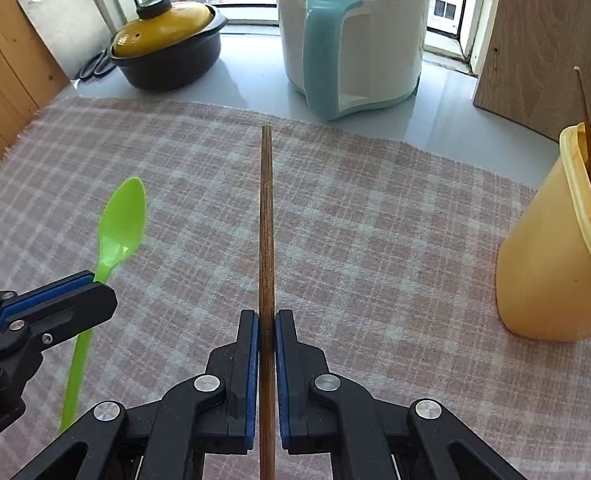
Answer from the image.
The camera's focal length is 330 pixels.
I'd like the distance from the camera to the spot at (233,299). (in inches)
9.9 inches.
Out of the spot at (526,261) and the spot at (88,143), which one is the farther away?
The spot at (88,143).
Relative to the camera, is the spot at (286,82) nearer than the spot at (533,248)? Answer yes or no.
No.
What is the distance between the spot at (281,145) and the spot at (506,376), measured point to point in inches?
11.8 inches.
What depth does the camera see the spot at (281,145) at in inches?
12.7 inches.
Compute the depth of the spot at (506,376) in camera coordinates. (in inches)
8.0 inches.
I want to know how far the spot at (233,299) is from the spot at (88,143). (in inches)
12.1 inches.
